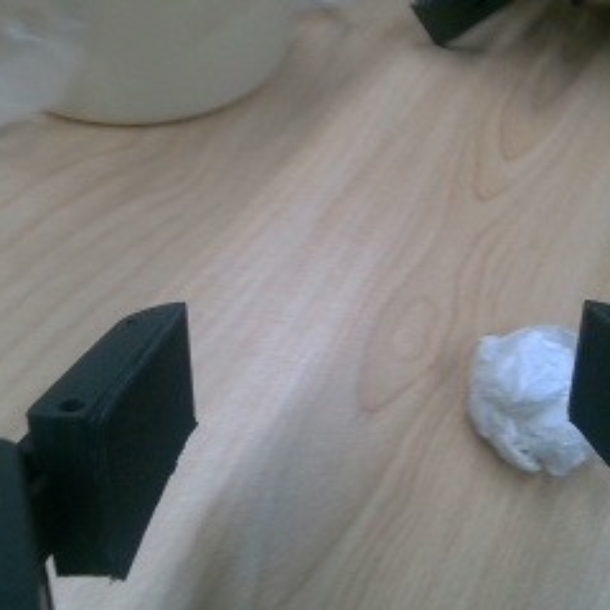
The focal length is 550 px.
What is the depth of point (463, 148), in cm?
22.2
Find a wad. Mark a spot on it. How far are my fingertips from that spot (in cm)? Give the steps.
Where the fingertips would meet: pixel (372, 341), depth ≈ 11.4 cm
Wad: pixel (527, 395), depth ≈ 13.6 cm
Forward = object depth - fingertip depth = 13.6 - 11.4 = 2.2 cm
Right of the fingertips ≈ 4.0 cm
Down from the fingertips ≈ 1.5 cm
Total distance = sqrt(forward^2 + right^2 + down^2) = sqrt(2.2^2 + 4.0^2 + 1.5^2) = 4.8 cm
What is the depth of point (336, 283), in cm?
17.5
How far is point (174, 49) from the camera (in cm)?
18.0
